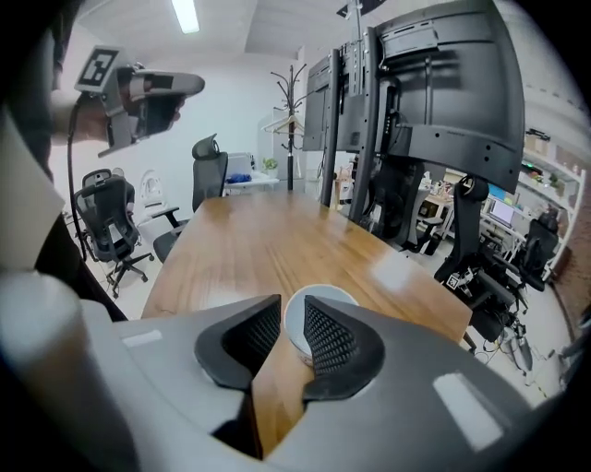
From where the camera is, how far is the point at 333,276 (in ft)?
0.835

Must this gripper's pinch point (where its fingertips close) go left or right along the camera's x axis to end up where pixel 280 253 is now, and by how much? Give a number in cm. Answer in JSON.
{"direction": "left", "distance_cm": 2.7}

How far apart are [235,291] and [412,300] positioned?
315mm

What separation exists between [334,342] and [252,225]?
41.1 cm

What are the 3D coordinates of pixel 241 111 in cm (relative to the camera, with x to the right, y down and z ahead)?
(-74.9, -167.9, 151.1)

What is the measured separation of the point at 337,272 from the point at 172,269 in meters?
0.352

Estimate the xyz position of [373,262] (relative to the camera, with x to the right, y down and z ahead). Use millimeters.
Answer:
(179, 72, 289)

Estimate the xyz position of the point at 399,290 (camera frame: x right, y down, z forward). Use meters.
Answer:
(0.196, 0.113, 0.212)

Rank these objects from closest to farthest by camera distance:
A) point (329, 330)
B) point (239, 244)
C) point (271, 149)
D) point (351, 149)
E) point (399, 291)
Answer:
point (329, 330), point (399, 291), point (239, 244), point (351, 149), point (271, 149)

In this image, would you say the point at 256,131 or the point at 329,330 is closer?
the point at 329,330

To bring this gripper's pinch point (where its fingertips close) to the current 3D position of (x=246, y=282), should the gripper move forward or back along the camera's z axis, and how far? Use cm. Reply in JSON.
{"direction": "forward", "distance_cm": 12.7}

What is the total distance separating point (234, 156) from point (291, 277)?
1196 mm

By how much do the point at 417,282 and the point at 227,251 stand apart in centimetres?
43.1

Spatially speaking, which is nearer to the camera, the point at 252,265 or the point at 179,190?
the point at 252,265

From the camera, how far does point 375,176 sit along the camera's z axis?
941 mm

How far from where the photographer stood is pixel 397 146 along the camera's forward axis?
0.359 meters

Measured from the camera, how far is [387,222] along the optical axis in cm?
88.4

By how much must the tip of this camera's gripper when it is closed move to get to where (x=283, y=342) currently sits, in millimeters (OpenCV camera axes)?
(-7, 91, 43)

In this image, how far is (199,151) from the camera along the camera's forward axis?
2.785ft

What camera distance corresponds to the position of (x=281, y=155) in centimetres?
144.1

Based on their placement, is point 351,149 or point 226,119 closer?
point 351,149

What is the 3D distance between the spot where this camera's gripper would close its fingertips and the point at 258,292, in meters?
0.133

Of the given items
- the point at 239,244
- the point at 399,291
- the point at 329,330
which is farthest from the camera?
the point at 239,244

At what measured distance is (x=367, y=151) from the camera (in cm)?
37.8

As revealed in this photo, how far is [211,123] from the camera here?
4.732 ft

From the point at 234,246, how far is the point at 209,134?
6.776 feet

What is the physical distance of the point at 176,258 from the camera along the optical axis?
0.269 metres
